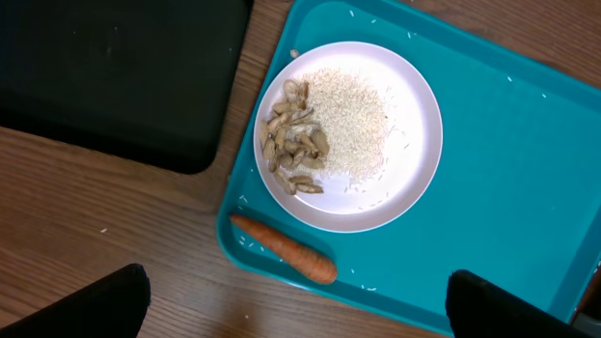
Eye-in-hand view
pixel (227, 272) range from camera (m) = 0.34
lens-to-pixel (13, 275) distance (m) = 0.33
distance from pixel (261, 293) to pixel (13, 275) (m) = 0.26
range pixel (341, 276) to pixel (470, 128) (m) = 0.21
